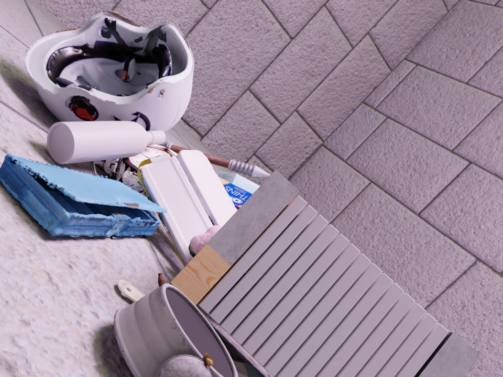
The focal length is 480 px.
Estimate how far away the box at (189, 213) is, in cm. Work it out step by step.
Opposite edges: (142, 166), (189, 260)
True size ≈ 14.6 cm
Size in pixels = √((189 − 142)² + (260 − 166)²) = 105 px
Distance = focal length × true size / size in pixels = 480 × 14.6 / 105 = 66.7 cm
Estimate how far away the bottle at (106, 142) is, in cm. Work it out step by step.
Opposite edges: (46, 143), (165, 141)
True size ≈ 16.6 cm
Size in pixels = √((165 − 46)² + (143 − 141)²) = 119 px
Distance = focal length × true size / size in pixels = 480 × 16.6 / 119 = 67.0 cm
